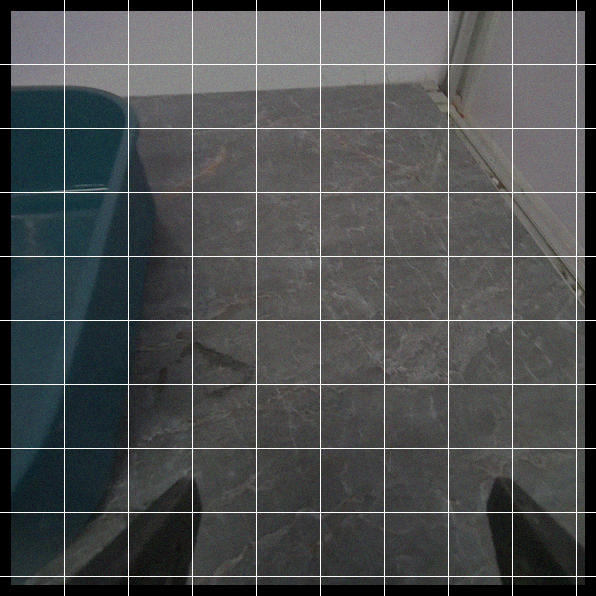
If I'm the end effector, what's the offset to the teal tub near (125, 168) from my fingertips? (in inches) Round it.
4 in to the left / 3 in up / 5 in forward.
